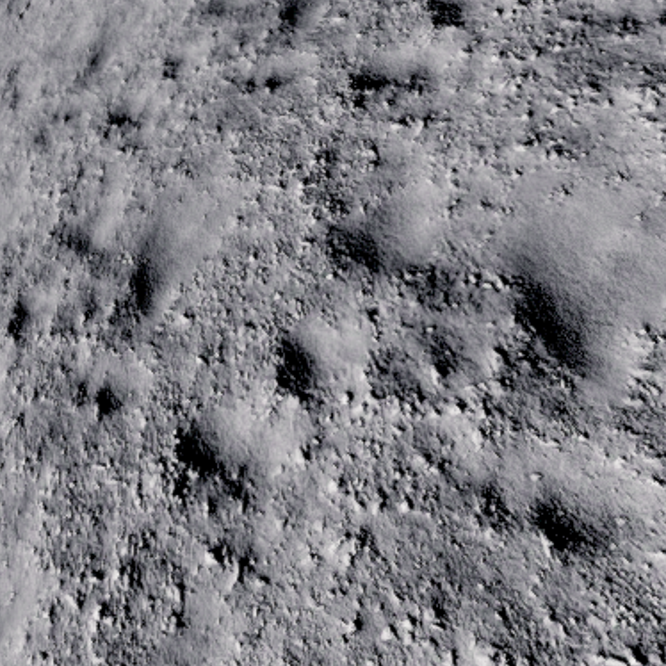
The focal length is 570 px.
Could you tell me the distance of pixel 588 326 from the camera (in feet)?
11.9

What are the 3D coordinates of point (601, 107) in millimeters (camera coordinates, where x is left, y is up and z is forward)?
(-2069, 1712, 4520)

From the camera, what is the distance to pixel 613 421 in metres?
3.26

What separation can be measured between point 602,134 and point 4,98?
1073 cm

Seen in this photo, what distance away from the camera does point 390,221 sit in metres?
4.89

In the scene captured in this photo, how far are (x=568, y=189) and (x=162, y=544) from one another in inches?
158

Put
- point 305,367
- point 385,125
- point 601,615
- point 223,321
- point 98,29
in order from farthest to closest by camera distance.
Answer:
point 98,29 → point 385,125 → point 223,321 → point 305,367 → point 601,615

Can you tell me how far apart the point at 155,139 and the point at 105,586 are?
5469 millimetres

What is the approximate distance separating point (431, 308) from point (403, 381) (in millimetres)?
613

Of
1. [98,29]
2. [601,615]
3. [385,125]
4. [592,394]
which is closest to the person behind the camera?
[601,615]

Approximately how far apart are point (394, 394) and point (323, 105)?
142 inches

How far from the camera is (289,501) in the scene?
3919mm

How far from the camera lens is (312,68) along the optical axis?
263 inches

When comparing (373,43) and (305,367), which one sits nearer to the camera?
(305,367)

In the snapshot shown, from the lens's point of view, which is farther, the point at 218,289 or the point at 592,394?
the point at 218,289

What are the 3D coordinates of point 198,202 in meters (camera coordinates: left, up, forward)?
(1.45, 1.39, 6.34)

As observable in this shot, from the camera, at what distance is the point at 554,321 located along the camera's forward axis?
3.75 metres

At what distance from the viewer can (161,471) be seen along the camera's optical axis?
4.60 metres

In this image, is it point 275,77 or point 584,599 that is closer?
point 584,599

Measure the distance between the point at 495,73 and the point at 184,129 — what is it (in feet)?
12.7

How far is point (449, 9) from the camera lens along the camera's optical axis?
6.08 m

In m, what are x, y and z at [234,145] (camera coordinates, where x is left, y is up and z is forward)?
(1.10, 2.07, 6.61)

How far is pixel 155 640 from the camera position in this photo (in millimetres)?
3823
